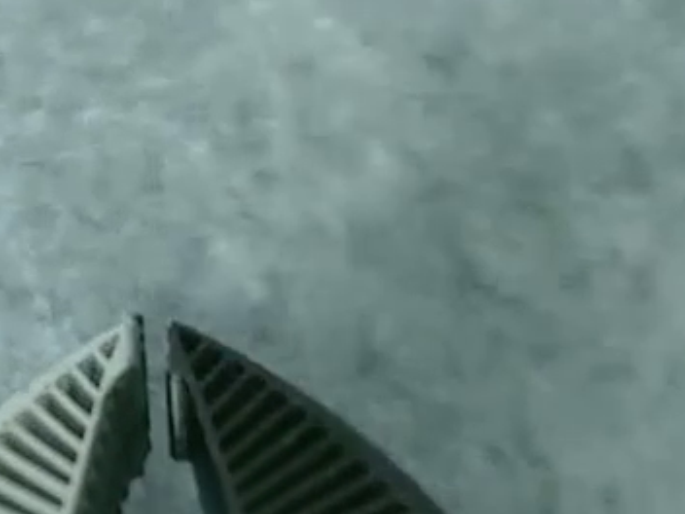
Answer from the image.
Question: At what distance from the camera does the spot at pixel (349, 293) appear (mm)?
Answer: 145

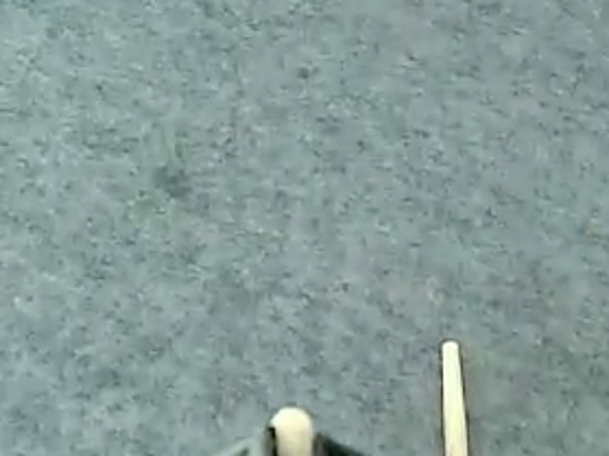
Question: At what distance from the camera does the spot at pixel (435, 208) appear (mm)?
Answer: 294

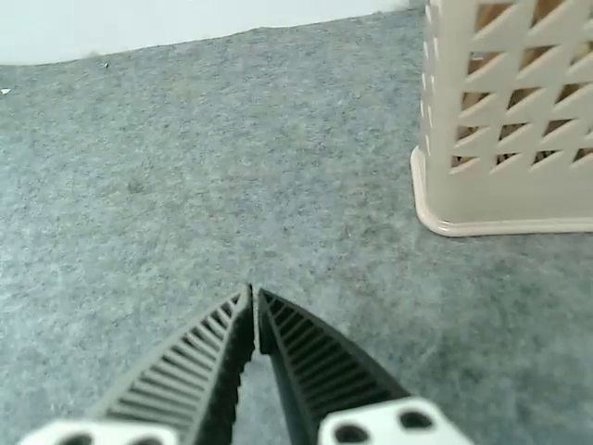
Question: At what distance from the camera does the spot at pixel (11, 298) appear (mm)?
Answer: 239

